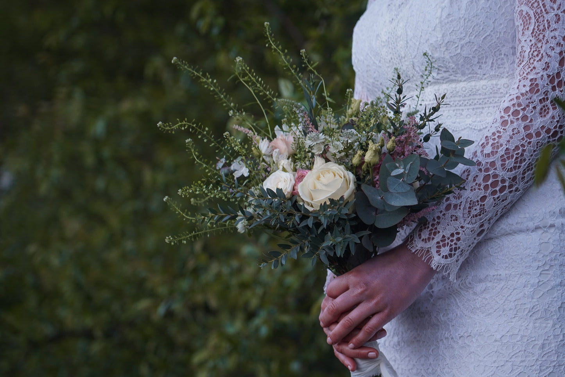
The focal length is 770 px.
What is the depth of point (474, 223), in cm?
93.4
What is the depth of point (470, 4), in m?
0.985
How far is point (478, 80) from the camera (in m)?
1.013
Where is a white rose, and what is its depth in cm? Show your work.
Pixel: (326, 185)
Opposite edges: (299, 195), (354, 175)
Span in pixels = sqrt((354 - 299)^2 + (195 - 175)^2) = 59 px
Actual span: about 7.0 cm
Depth = focal length * actual span / span in pixels = 770 * 7.0 / 59 = 91.4 cm
